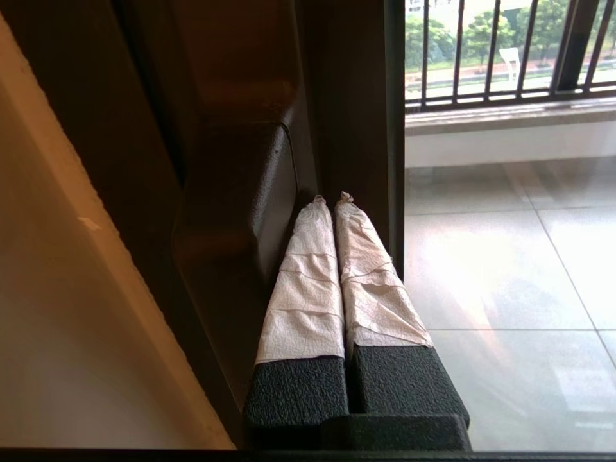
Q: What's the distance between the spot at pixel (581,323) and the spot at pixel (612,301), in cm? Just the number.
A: 16.3
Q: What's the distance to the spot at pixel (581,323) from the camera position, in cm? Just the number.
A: 141.6
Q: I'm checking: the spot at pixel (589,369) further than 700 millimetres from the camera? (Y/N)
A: Y
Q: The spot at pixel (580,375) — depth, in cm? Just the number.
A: 128.2
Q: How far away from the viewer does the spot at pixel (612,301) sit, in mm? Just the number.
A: 1468
